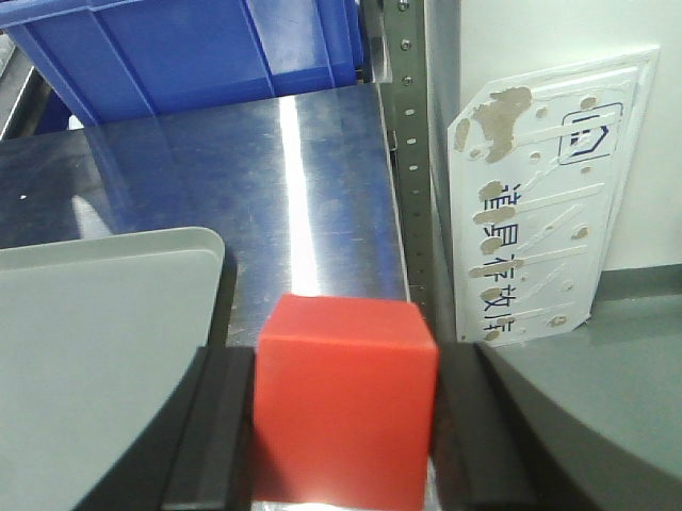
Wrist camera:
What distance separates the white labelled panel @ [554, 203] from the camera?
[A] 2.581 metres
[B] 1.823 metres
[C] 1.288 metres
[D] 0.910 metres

[D]

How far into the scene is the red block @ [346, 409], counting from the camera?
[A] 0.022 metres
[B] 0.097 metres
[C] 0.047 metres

[B]

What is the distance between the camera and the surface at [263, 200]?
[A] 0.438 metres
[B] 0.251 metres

[A]

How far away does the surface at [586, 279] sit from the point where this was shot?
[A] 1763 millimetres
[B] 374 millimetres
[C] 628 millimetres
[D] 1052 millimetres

[D]

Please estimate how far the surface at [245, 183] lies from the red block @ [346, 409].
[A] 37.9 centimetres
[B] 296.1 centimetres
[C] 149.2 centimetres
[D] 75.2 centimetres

[A]

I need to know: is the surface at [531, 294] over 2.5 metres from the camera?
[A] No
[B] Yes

[A]

